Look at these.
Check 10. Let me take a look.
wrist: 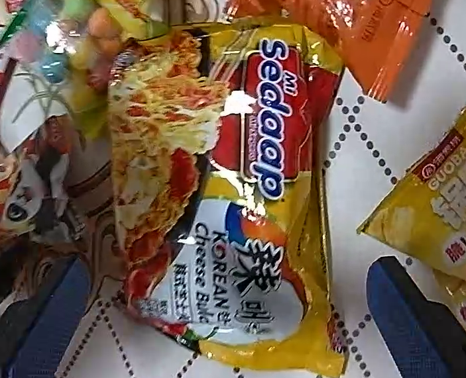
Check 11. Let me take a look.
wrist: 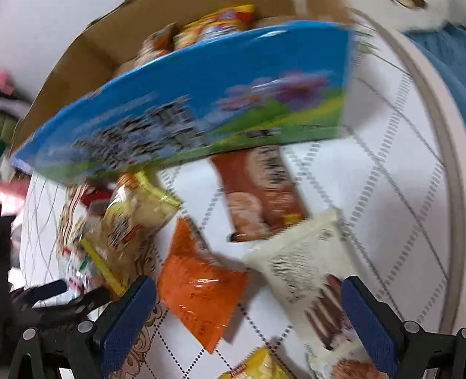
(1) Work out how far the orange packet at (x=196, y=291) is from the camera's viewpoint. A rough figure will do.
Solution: 17 centimeters
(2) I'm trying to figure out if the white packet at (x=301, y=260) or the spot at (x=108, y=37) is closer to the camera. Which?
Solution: The white packet at (x=301, y=260)
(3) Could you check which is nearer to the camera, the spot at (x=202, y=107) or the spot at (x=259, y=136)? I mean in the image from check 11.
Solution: The spot at (x=202, y=107)
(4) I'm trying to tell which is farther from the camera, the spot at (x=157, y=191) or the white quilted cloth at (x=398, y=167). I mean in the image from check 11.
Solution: The spot at (x=157, y=191)
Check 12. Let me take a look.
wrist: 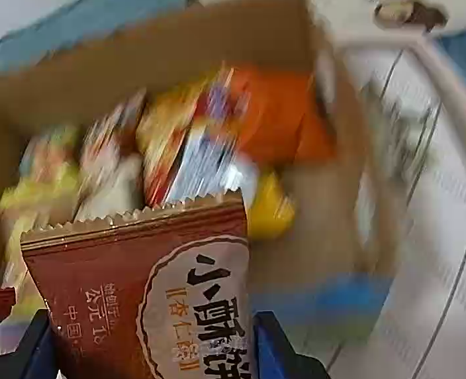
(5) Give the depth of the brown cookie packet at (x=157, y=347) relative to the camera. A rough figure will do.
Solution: 11 centimeters
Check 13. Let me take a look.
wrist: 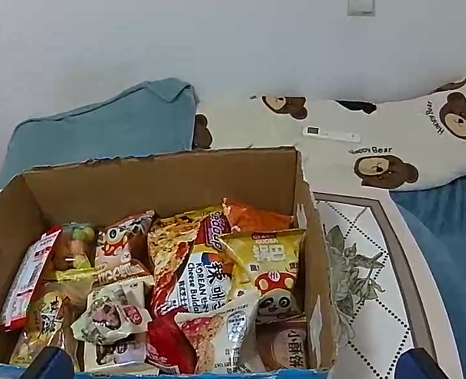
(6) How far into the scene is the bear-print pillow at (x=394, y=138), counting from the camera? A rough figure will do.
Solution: 101 centimeters
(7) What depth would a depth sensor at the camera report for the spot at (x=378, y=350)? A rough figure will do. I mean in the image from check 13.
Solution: 33 centimeters
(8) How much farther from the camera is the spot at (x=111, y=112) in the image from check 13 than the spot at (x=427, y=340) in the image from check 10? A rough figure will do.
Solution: 113 centimeters
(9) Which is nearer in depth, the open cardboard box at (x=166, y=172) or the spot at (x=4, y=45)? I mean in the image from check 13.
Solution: The open cardboard box at (x=166, y=172)
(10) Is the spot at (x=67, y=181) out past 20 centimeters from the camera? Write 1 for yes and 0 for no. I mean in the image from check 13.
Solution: 1
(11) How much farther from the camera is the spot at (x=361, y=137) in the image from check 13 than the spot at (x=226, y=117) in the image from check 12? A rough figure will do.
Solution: 76 centimeters
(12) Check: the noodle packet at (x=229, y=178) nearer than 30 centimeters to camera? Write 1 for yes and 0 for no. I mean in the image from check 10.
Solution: 1
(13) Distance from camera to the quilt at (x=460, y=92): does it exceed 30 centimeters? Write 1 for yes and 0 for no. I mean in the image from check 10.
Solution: 0
